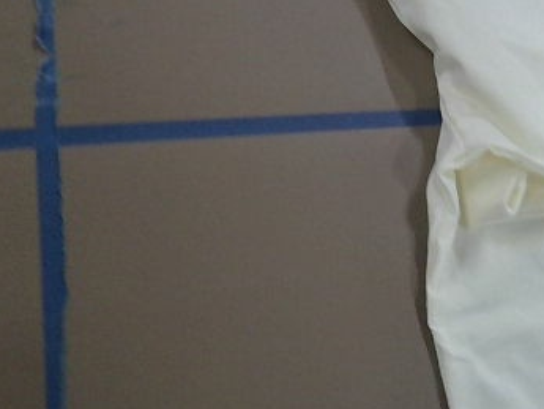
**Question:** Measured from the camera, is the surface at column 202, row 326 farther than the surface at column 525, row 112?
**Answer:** no

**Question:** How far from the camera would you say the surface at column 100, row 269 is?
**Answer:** 322 millimeters

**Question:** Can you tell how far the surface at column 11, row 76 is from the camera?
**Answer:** 343 millimeters

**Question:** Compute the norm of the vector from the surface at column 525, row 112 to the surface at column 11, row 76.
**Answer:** 251 millimeters

